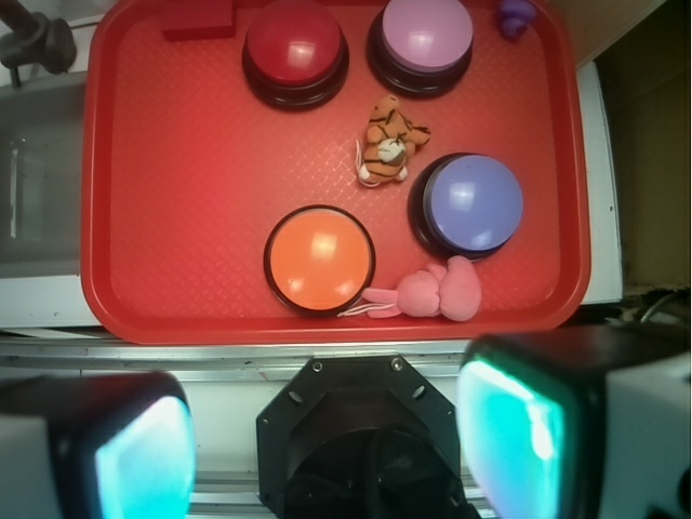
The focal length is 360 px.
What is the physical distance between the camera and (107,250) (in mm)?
278

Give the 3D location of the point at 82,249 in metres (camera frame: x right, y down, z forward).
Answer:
(-0.191, -0.012, 0.267)

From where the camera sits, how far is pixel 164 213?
0.284 metres

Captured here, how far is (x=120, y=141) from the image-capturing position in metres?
0.284

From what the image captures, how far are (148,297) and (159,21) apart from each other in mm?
237

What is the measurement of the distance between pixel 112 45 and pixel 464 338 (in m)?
0.376

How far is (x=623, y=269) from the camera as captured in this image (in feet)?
0.980

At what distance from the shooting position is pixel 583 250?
0.278 meters

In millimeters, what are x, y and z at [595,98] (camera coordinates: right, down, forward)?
(242, -151, 301)

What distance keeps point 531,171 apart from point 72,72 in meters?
0.402

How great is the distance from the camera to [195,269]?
11.15 inches

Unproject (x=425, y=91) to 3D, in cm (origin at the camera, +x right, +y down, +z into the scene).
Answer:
(7.7, -13.7, 27.7)

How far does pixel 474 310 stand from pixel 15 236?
1.239 ft

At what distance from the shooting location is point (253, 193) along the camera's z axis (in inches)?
11.29

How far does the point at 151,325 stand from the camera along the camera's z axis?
274 mm

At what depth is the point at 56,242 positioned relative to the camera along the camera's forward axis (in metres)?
0.282

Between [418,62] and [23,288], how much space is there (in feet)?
1.203

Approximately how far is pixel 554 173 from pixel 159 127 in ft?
1.090
